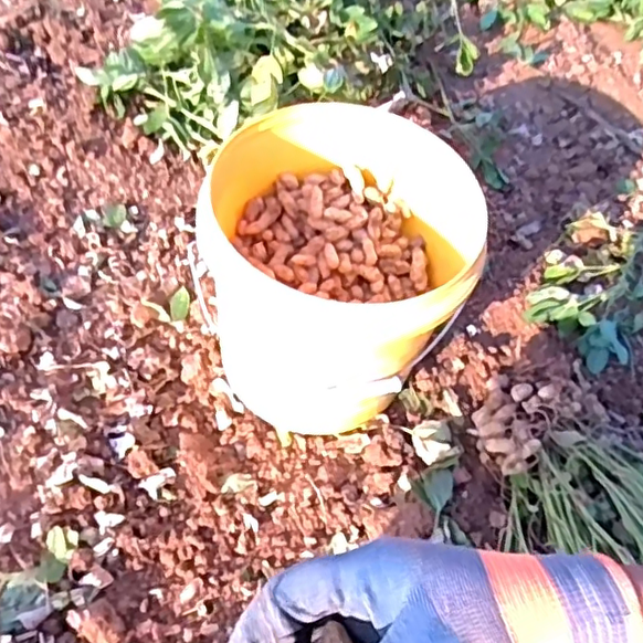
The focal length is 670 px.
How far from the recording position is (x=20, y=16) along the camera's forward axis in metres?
1.074

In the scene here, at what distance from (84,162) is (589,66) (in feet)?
2.842

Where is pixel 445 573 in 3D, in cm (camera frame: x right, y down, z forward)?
(4.7, 9.5, 25.2)

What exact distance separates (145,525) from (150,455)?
0.076 m

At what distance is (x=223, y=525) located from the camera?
0.681m

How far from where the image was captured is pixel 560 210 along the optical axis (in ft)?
3.225

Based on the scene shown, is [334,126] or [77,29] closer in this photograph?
[334,126]

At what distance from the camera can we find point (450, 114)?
104.7 centimetres

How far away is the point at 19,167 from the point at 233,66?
32.2 cm

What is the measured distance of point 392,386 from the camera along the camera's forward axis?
2.119 feet

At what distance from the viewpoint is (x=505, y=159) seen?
3.425ft

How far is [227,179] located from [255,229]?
0.235 ft

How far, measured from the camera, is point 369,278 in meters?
0.702

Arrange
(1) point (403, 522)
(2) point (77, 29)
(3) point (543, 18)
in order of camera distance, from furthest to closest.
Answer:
(3) point (543, 18) → (2) point (77, 29) → (1) point (403, 522)

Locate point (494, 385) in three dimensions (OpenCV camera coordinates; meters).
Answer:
(0.188, 0.069, 0.726)

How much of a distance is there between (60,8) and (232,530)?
0.901 meters

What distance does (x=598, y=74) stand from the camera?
3.811ft

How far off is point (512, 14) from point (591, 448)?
901 mm

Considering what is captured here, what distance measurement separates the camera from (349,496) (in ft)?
2.295

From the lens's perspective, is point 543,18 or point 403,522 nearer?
point 403,522

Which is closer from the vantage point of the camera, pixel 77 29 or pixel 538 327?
pixel 538 327

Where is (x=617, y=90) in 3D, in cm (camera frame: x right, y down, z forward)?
(50.9, -39.9, 114.8)

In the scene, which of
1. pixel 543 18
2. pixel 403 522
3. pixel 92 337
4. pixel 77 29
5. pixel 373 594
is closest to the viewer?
pixel 373 594
